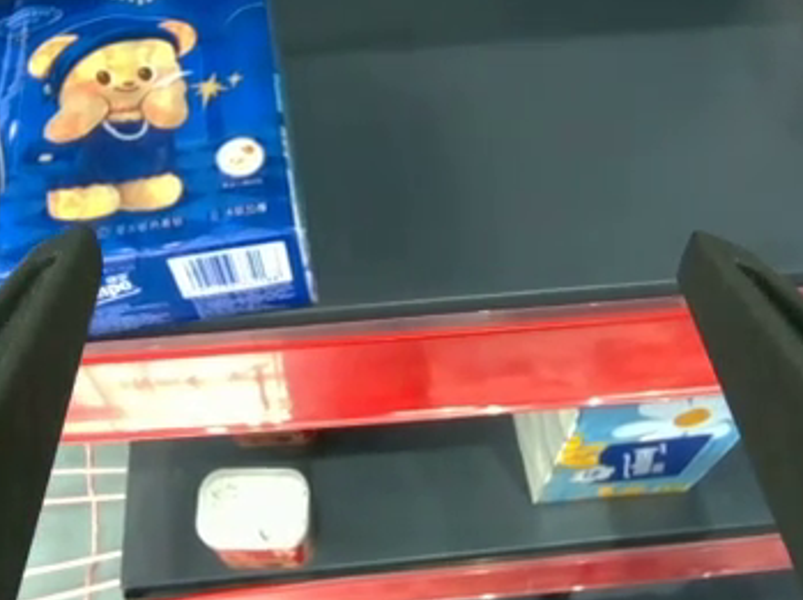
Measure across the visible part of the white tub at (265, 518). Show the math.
Physical size ~ 8.7 cm
Endpoints: (196, 518), (309, 518)
Size in pixels = 309 - 196 = 113 px
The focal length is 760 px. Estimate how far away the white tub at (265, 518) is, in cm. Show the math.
Depth = focal length * physical size / size in pixels = 760 * 8.7 / 113 = 58.5 cm
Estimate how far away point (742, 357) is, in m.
0.105
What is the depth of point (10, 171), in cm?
26.2
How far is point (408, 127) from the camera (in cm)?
32.8
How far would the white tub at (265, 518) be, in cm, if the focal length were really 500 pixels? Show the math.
Depth = focal length * physical size / size in pixels = 500 * 8.7 / 113 = 38.5 cm
